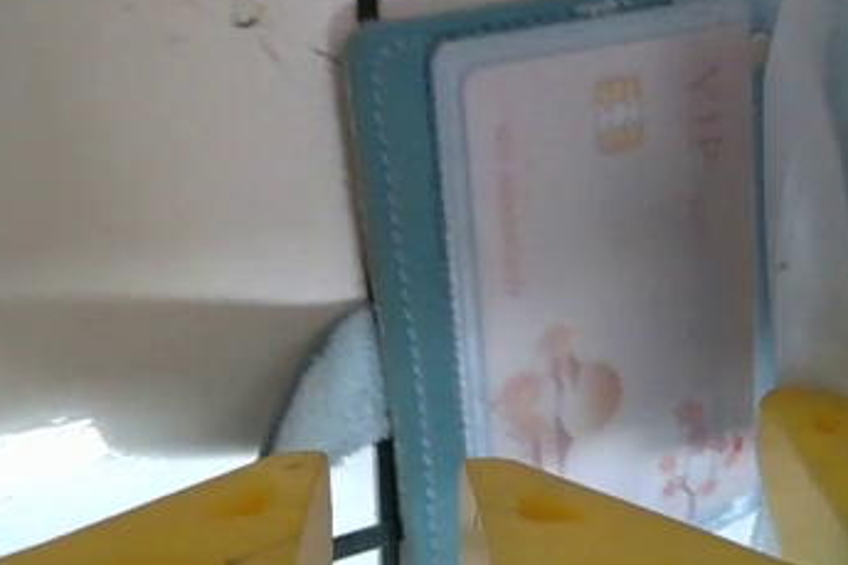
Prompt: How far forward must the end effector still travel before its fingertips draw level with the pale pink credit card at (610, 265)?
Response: 2.6 in ahead.

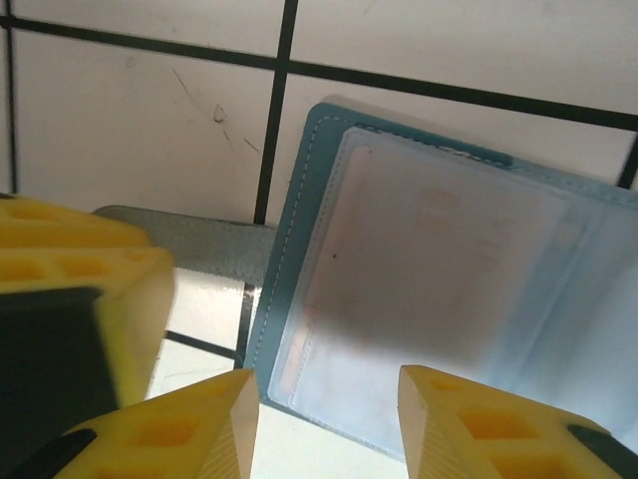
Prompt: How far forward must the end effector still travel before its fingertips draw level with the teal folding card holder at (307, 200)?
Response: 1.8 in ahead.

